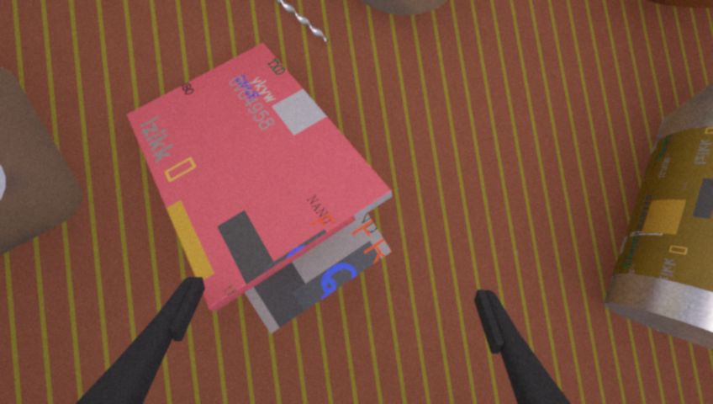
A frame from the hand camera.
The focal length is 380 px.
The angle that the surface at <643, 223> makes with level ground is 83 degrees.
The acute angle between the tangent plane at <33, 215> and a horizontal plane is 90 degrees.
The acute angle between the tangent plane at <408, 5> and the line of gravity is 0 degrees.
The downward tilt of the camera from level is 80 degrees.
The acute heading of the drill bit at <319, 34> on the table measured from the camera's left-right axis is 39 degrees.
